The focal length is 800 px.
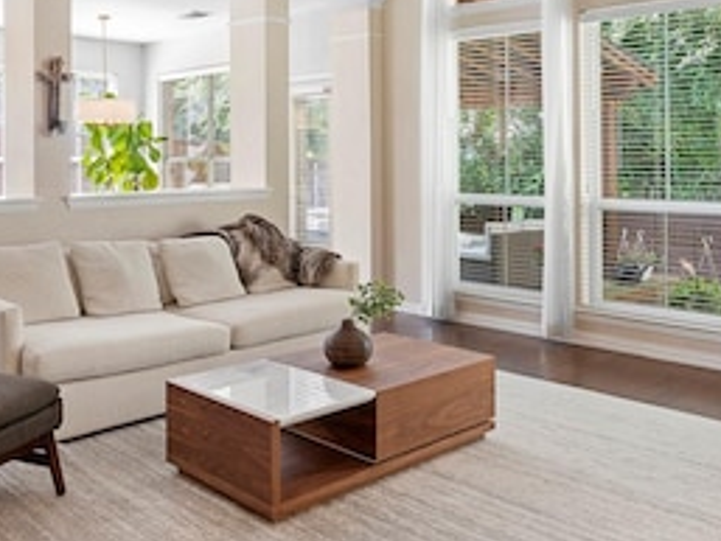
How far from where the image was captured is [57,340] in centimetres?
366

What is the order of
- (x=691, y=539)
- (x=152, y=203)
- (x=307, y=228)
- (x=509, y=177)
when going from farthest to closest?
(x=307, y=228) → (x=509, y=177) → (x=152, y=203) → (x=691, y=539)

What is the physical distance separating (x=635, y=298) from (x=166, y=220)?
10.3ft

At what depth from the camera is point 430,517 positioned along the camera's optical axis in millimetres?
2981

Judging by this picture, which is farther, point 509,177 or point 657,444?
point 509,177

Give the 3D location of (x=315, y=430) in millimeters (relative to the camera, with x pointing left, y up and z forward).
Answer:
(207, -668, 3538)

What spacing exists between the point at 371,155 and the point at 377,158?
76mm

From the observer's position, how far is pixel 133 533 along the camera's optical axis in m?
2.79

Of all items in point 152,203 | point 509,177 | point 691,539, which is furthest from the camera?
point 509,177

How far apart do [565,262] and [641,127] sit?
1.02 metres

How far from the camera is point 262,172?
5.75 m

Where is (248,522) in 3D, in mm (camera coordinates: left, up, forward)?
(405, -866, 2901)

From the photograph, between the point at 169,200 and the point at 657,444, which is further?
the point at 169,200

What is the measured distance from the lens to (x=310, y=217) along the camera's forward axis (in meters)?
8.26

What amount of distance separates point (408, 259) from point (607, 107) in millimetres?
2051

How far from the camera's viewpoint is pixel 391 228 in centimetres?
685

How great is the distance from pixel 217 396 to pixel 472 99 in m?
3.87

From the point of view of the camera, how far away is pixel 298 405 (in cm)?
302

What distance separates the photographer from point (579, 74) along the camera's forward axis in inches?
217

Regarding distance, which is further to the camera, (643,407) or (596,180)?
(596,180)

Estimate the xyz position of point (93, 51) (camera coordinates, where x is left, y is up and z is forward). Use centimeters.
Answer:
(314, 258, 895)

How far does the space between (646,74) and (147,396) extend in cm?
370

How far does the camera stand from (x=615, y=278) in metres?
5.61
